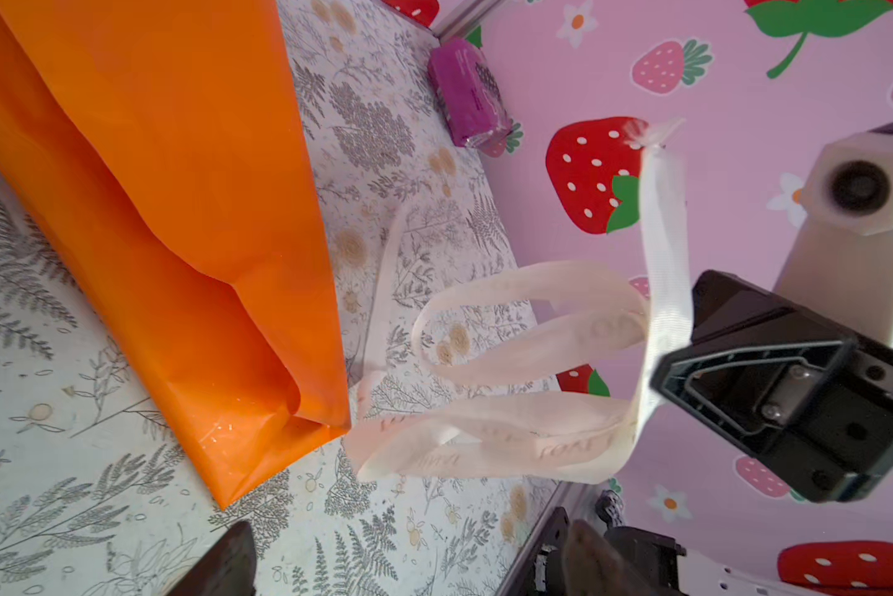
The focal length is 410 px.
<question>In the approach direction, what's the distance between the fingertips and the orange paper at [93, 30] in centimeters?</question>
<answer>20.9 cm</answer>
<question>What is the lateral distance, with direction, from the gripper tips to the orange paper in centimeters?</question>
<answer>Left by 17.3 cm</answer>
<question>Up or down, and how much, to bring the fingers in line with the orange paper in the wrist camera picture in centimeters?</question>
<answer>Up by 11.1 cm</answer>
